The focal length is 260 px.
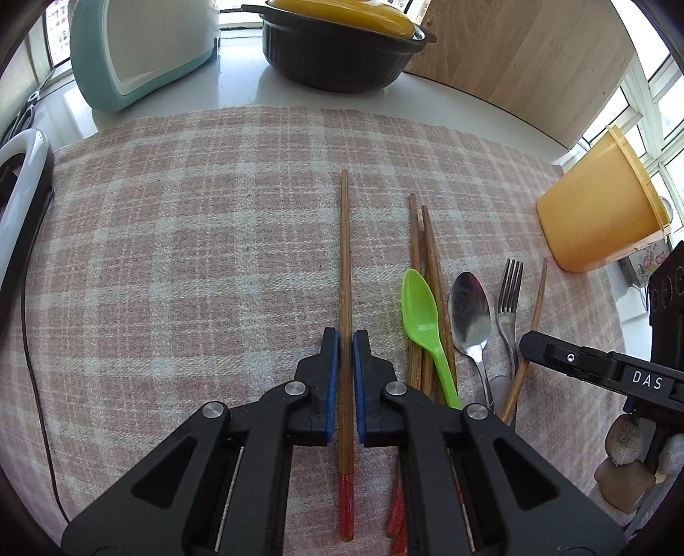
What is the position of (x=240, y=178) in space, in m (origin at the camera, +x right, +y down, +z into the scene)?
(-0.062, -0.055, 0.145)

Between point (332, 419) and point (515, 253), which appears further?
point (515, 253)

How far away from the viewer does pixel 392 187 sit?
174 mm

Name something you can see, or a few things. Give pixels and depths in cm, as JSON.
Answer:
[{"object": "checked pink cloth", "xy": [171, 257], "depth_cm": 11.7}]

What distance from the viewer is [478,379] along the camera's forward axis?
0.139 m

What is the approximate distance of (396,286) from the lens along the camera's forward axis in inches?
5.78

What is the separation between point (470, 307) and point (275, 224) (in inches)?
4.91

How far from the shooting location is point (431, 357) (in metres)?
0.129

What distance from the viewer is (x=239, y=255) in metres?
0.129

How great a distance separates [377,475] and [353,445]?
0.024 metres

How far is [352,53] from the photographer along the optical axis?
0.158m

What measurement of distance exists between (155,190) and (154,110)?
101 mm

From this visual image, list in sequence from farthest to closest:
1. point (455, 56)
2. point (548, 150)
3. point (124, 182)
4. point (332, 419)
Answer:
point (548, 150)
point (455, 56)
point (124, 182)
point (332, 419)

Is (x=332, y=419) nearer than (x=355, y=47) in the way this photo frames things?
Yes

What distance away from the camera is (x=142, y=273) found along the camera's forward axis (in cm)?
11.0

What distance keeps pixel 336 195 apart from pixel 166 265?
0.353 feet

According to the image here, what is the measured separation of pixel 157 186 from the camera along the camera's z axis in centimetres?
12.8

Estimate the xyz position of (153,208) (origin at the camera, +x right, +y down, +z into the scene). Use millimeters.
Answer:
(-112, -36, 123)
